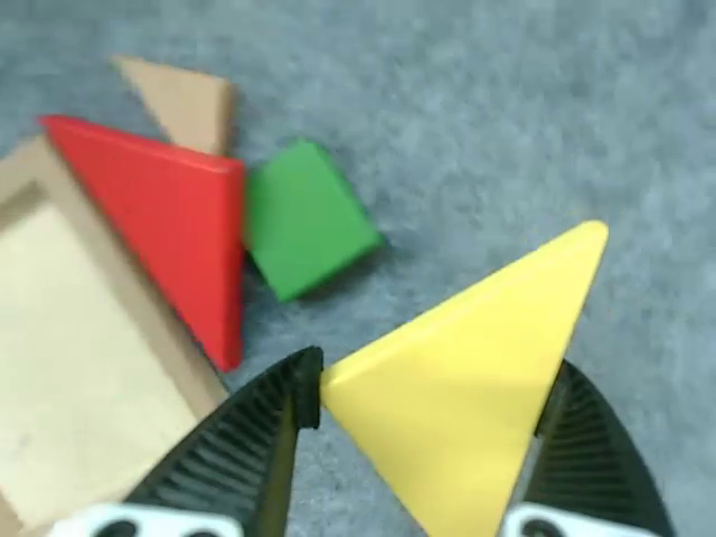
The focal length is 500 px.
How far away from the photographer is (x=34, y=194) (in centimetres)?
15.6

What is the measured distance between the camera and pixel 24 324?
6.73 inches

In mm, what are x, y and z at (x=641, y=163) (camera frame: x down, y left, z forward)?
(-27, -69, 130)

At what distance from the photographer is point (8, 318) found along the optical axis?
0.565ft

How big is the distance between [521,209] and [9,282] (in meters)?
0.166

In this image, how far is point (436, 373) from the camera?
109 millimetres

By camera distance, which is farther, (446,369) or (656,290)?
(656,290)

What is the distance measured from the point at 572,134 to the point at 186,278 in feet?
0.375

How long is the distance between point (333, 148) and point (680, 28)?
0.091 m

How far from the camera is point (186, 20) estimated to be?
0.466 feet

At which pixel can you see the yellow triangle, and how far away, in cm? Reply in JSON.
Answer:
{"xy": [459, 392], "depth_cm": 11.0}

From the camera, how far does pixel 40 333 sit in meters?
0.170

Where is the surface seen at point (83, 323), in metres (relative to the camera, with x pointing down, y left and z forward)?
(0.018, 0.094, 0.164)

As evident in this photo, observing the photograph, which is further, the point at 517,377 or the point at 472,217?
the point at 472,217

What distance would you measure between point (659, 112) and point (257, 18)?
0.107m

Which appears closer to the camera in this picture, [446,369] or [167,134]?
[446,369]

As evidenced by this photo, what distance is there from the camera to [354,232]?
0.138m

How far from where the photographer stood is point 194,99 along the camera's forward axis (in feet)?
0.458
